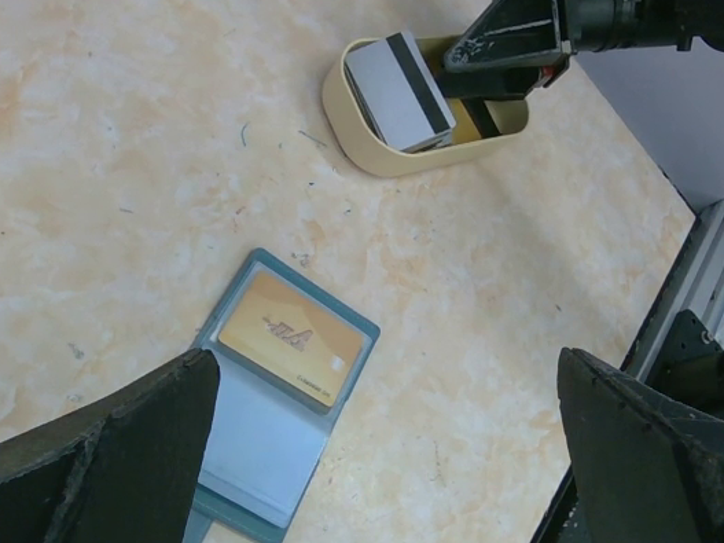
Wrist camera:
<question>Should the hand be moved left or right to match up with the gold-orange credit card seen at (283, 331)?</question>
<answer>Left</answer>
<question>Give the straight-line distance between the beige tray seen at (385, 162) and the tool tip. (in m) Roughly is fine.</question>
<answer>0.33 m</answer>
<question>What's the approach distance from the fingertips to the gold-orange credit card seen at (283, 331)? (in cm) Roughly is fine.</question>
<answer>14 cm</answer>
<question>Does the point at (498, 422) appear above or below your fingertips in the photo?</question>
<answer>Below</answer>
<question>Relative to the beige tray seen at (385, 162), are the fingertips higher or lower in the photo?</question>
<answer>Lower</answer>
